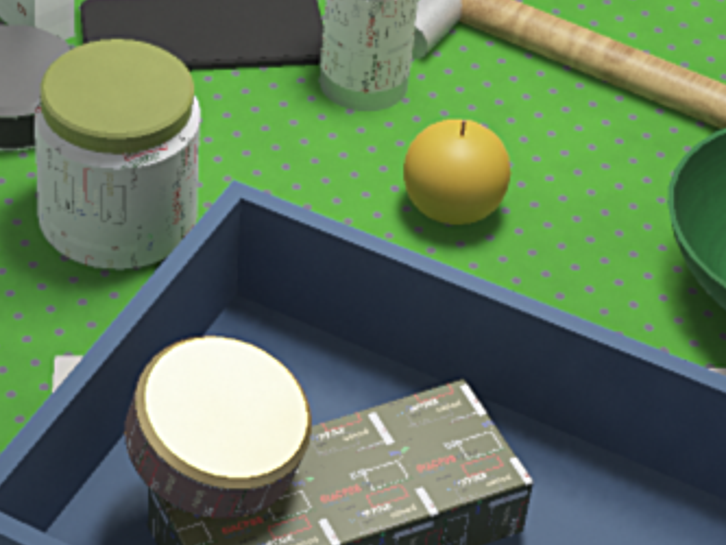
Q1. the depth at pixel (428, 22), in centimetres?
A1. 131 cm

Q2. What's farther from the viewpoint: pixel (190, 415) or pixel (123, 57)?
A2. pixel (123, 57)

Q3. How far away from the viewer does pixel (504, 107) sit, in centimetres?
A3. 129 cm

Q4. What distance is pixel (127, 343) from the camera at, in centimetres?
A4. 104 cm

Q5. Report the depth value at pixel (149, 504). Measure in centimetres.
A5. 102 cm

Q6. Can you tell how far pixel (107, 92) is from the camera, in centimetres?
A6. 112 cm

